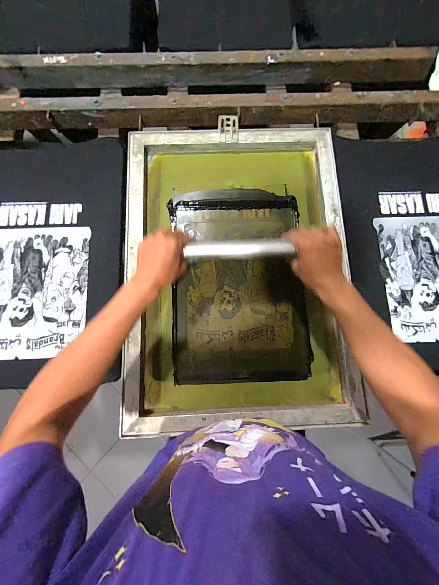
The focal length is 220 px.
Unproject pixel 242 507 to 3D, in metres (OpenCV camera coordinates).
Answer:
(0.020, 0.194, 0.200)

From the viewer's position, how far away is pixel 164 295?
20.80 inches

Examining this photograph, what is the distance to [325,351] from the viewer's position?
20.20 inches

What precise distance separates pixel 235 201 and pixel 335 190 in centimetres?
25.0

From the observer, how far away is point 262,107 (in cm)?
58.5

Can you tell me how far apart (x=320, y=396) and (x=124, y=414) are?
0.428 meters

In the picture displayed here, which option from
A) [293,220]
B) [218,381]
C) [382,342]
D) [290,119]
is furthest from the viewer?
[290,119]

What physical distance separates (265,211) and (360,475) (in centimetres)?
168.7

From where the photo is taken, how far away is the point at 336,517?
19.2 centimetres

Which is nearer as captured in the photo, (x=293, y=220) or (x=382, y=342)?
(x=382, y=342)

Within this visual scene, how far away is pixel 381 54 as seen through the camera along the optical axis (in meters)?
0.592

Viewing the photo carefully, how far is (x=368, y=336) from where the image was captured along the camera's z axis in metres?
0.353

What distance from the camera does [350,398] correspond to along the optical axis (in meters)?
0.475

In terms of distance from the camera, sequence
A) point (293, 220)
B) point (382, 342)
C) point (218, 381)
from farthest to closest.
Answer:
point (293, 220) > point (218, 381) > point (382, 342)

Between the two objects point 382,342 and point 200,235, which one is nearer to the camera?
point 382,342

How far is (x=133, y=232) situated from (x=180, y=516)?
1.679 ft

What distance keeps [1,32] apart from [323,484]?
1336mm

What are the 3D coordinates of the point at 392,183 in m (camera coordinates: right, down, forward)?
(0.572, -0.361, 0.733)

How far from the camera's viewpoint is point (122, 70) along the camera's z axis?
2.028ft

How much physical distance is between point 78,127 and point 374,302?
3.014 feet

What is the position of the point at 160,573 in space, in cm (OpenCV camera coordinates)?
(-4.2, 19.9, 15.7)

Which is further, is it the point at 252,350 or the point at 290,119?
the point at 290,119

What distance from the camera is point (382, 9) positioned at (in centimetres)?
76.0
